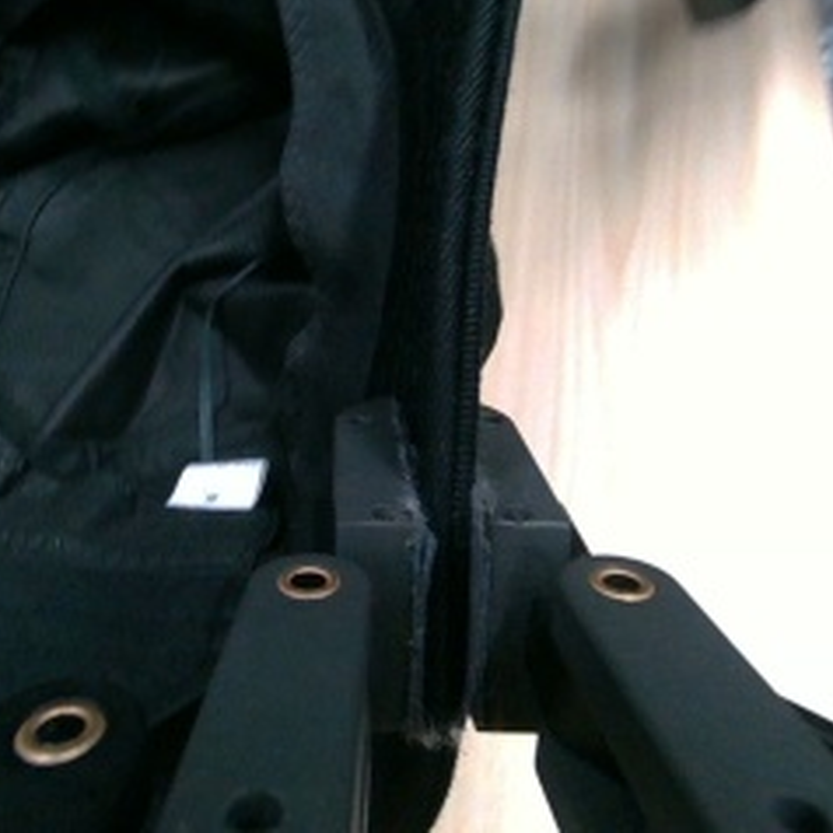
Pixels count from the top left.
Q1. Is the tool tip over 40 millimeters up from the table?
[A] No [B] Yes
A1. [B] Yes

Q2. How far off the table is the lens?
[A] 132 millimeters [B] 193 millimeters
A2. [B] 193 millimeters

